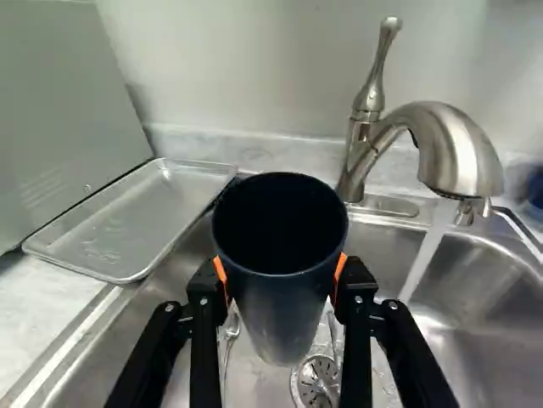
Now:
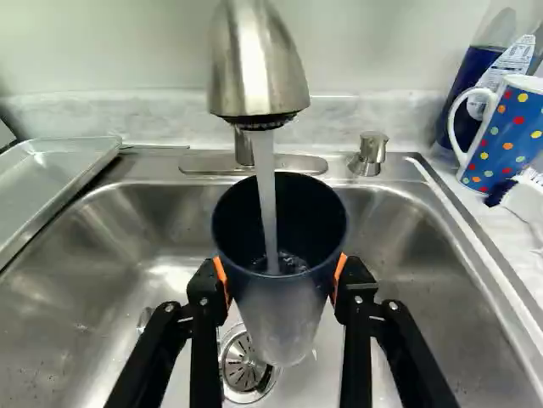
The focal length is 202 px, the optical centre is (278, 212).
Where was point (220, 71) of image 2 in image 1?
[438, 161]
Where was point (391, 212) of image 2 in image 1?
[485, 265]
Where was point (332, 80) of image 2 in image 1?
hidden
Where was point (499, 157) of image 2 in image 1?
out of view
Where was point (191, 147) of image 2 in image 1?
hidden
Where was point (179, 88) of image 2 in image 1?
[289, 132]
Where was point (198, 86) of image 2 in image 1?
[305, 132]
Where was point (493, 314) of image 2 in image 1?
out of view
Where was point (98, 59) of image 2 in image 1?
[232, 106]
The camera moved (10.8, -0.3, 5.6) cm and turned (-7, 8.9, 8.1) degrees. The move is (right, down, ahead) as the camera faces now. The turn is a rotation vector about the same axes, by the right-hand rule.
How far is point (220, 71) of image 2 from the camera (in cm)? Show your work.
In image 1: (438, 161)
Lens distortion: small
With the camera's turn undone = (438, 161) rotated by (7, -8.9, -8.1) degrees = (388, 121)
Shift in x = 388 − 220 = 168 px
Pixels from centre = 388 − 278 = 110 px
Depth = (focal length × move right − pixels from centre × move ahead) / shift = (202 × 10.8 − 110 × 5.6) / 168 = (2181.6 − 616) / 168 = 1565.6 / 168 = 9.3 cm
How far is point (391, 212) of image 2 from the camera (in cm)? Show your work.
In image 1: (485, 265)
Lens distortion: too large to triangulate
Depth by eye ≈ 29.8 cm
